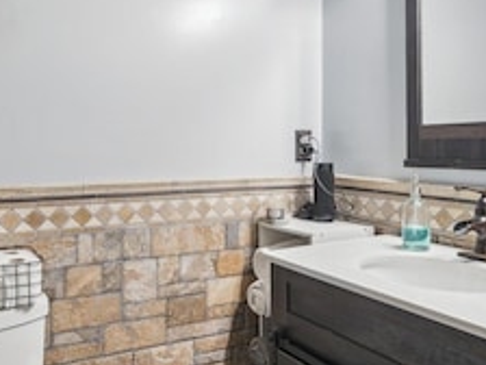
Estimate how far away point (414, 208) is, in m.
1.61
